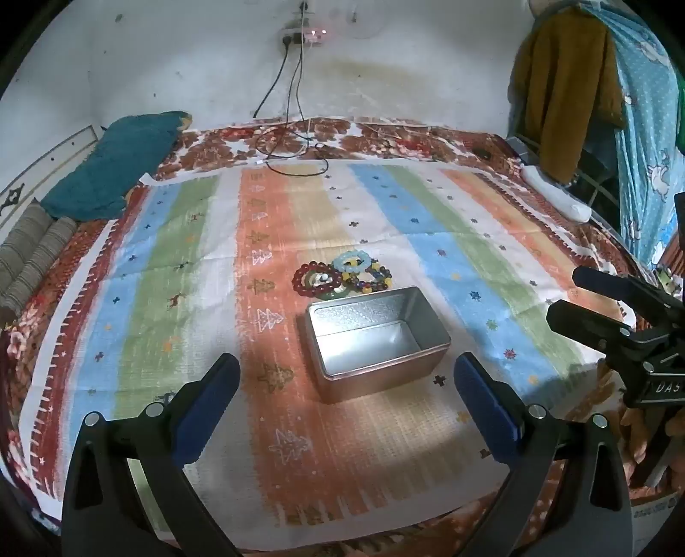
Query: How far is the spot at pixel [268, 234] from me, looking through this camera (metres)?
Result: 0.469 m.
Query: Between the striped cloth at [171, 300] and the floral bedspread at [385, 137], how far is it (metres)?
Result: 0.944 m.
Query: Say the depth of the spot at pixel [180, 330]. (in metres)
Result: 0.300 m.
Query: I'd like to know the distance between the spot at pixel [549, 225] and the spot at pixel [218, 444]. (in metres)
Result: 1.014 m.
